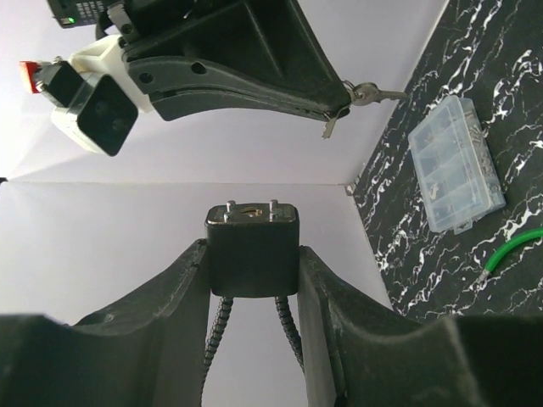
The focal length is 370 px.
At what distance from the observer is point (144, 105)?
0.817ft

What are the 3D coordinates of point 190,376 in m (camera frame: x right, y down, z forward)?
(-0.021, 0.044, 0.093)

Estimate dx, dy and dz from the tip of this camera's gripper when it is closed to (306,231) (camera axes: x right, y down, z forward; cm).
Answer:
(10.3, 5.7, 86.3)

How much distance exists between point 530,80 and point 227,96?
0.501 m

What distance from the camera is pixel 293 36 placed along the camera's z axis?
7.63 inches

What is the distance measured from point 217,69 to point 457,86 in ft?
1.968

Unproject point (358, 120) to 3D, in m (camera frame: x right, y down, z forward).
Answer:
(0.221, -0.211, 0.945)

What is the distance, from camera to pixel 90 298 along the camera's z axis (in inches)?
32.12

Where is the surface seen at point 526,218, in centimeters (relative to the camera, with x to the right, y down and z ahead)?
(35.8, 2.1, 52.3)

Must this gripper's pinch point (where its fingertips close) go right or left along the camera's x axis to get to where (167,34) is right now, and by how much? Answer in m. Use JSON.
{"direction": "left", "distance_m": 0.049}

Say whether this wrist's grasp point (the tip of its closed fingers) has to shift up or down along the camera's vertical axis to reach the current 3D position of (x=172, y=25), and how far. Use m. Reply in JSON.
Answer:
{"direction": "up", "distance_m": 0.120}

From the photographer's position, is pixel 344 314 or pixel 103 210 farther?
pixel 103 210

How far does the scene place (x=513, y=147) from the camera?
0.543 meters

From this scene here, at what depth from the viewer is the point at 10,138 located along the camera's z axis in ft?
2.758

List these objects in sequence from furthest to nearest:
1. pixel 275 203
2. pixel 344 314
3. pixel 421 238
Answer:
1. pixel 421 238
2. pixel 275 203
3. pixel 344 314

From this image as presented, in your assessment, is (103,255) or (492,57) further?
(103,255)

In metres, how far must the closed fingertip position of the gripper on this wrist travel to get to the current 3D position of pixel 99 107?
0.145

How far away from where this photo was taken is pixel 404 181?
2.692 feet

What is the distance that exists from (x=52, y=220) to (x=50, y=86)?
0.849 m

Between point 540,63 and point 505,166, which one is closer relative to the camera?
point 540,63

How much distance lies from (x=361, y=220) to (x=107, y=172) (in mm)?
711

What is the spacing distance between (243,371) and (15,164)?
2.491ft

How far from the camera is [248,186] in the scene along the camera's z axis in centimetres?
108.1

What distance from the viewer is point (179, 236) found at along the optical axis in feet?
3.097

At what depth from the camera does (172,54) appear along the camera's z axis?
20.2cm

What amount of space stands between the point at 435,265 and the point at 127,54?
684mm

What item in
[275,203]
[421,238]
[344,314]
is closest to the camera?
[344,314]
